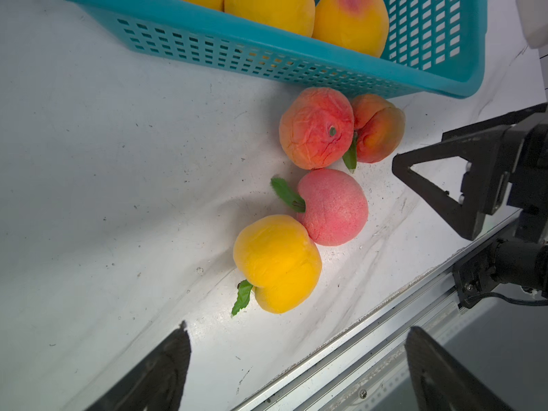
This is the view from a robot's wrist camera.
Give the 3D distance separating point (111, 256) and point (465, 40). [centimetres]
Close to 37.1 centimetres.
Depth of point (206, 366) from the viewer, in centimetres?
It's 23.2 centimetres away.
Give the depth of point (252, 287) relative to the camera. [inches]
It's 7.7 inches away.
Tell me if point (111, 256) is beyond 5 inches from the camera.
yes
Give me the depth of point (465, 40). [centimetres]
20.6 centimetres.
